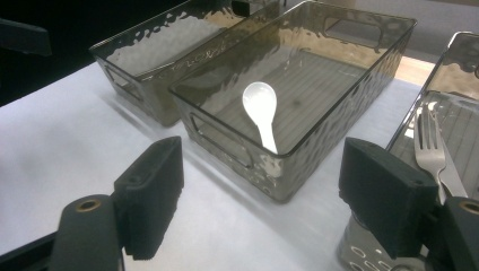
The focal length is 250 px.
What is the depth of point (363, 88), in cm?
24.2
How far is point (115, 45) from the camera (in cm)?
36.1
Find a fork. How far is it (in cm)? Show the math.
Location: (428, 139)
Opposite edges: (415, 157), (444, 152)
Apparent span = √((444 - 415)² + (157 - 152)²) = 29 px
True span ≈ 2.9 cm
Depth = focal length × true span / apparent span = 250 × 2.9 / 29 = 25.0 cm
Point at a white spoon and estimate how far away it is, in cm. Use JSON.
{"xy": [260, 102], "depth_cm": 30.7}
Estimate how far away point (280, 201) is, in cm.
23.0
